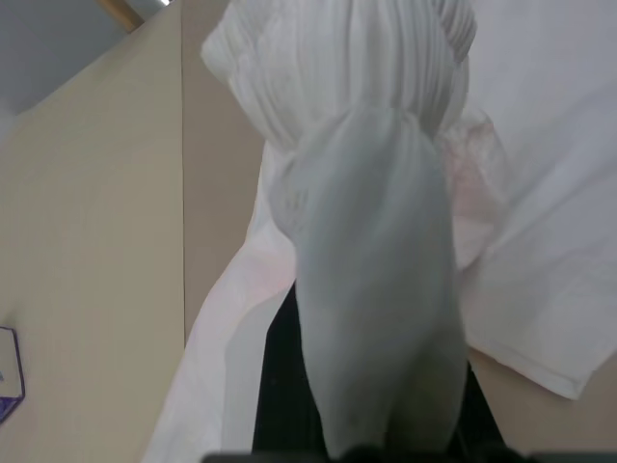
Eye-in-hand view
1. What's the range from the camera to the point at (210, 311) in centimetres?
22.7 cm
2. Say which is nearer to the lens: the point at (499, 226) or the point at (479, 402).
the point at (479, 402)
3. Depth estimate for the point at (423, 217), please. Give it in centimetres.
6.7 cm
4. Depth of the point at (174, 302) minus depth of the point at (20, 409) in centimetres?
-4.6 cm
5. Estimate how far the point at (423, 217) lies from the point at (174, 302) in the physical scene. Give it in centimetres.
27.5 cm
